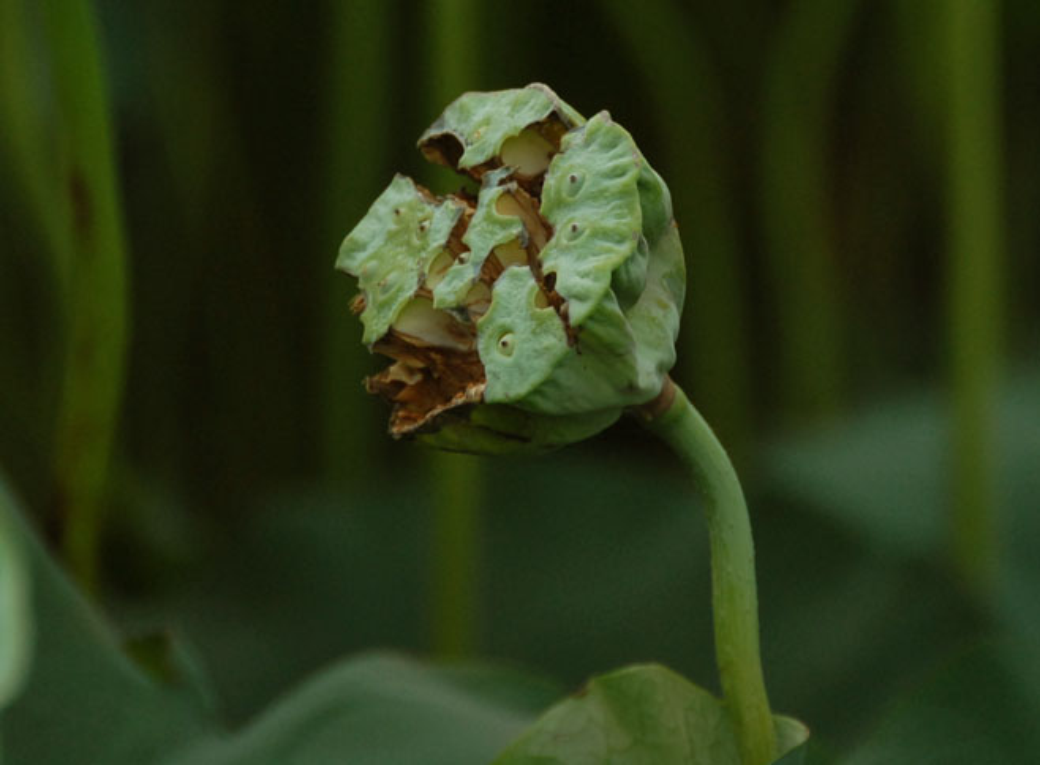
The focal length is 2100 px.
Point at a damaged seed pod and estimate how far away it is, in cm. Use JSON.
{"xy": [520, 280], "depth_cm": 51.6}
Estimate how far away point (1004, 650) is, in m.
0.658
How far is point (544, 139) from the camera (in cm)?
53.8
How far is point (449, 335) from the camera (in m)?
0.534
